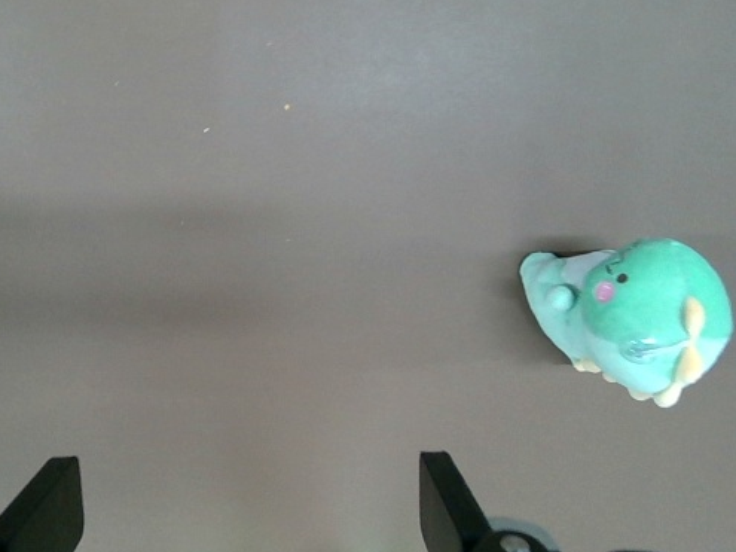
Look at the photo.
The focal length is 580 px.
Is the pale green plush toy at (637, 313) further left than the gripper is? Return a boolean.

false

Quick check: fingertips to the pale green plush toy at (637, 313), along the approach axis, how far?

About 0.269 metres, forward only.

